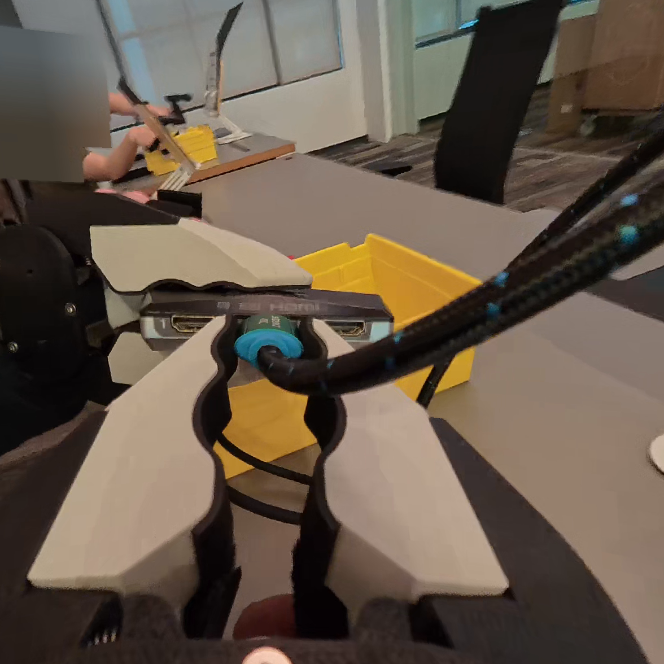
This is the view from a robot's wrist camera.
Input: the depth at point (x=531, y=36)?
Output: Estimated at 113.5 centimeters.
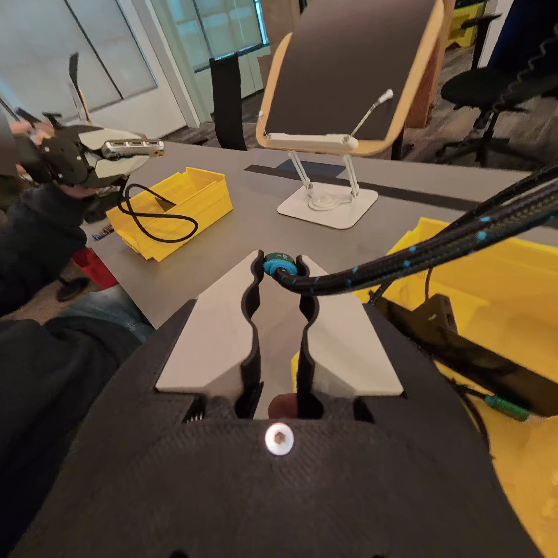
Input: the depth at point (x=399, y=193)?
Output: Estimated at 56.9 centimeters.
